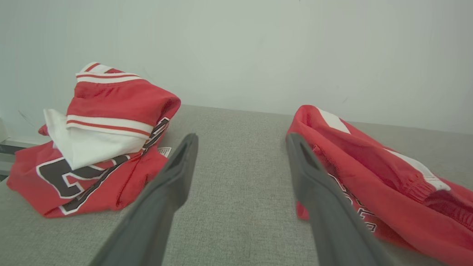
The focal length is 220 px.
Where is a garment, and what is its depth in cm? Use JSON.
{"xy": [421, 212], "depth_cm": 20.6}
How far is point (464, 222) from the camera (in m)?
0.205
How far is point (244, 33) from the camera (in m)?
0.570
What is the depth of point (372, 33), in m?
0.554
